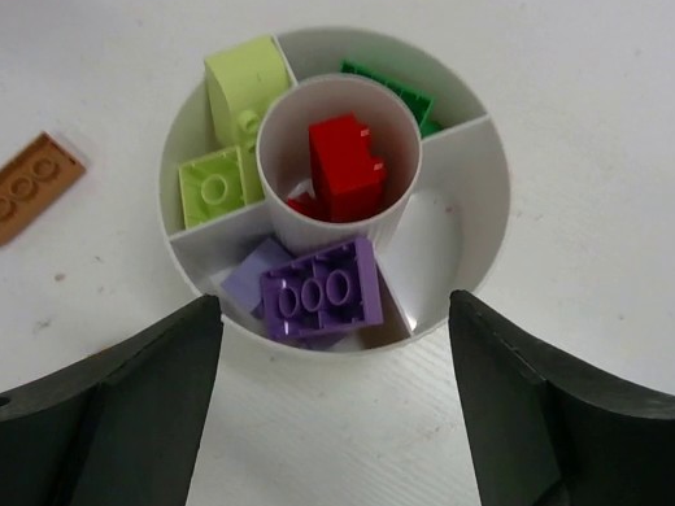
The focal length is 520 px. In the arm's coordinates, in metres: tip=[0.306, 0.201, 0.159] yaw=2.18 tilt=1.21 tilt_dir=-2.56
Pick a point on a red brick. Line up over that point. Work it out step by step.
Red brick: at (348, 166)
Going straight down, the gripper lands at: (331, 329)
Gap right in the picture ≈ 0.005 m
Gap up in the picture ≈ 0.060 m
Picture right, in the arm's axes = (cos(yaw), sin(yaw)) = (cos(2.18), sin(2.18)) = (-0.572, 0.820)
Picture up, in the arm's axes = (-sin(yaw), cos(yaw)) = (-0.820, -0.572)
Move = gap right · picture right + gap up · picture up = 0.005 · (-0.572, 0.820) + 0.060 · (-0.820, -0.572) = (-0.052, -0.030) m
Goal = tip + move = (0.306, 0.201) + (-0.052, -0.030) = (0.254, 0.171) m
Distance to move = √((-0.052)² + (-0.030)²) = 0.060 m
Lined up before the move (within 0.02 m)? 0.060 ≥ 0.02, so no
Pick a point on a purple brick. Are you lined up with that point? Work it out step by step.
Purple brick: at (322, 291)
Going straight down, the gripper lands at: (331, 329)
Gap right in the picture ≈ -0.004 m
Gap up in the picture ≈ 0.015 m
Picture right, in the arm's axes = (cos(yaw), sin(yaw)) = (cos(2.18), sin(2.18)) = (-0.572, 0.820)
Picture up, in the arm's axes = (-sin(yaw), cos(yaw)) = (-0.820, -0.572)
Move = gap right · picture right + gap up · picture up = -0.004 · (-0.572, 0.820) + 0.015 · (-0.820, -0.572) = (-0.010, -0.012) m
Goal = tip + move = (0.306, 0.201) + (-0.010, -0.012) = (0.296, 0.189) m
Distance to move = √((-0.010)² + (-0.012)²) = 0.016 m
Lined up (within 0.02 m)? 0.016 < 0.02, so yes
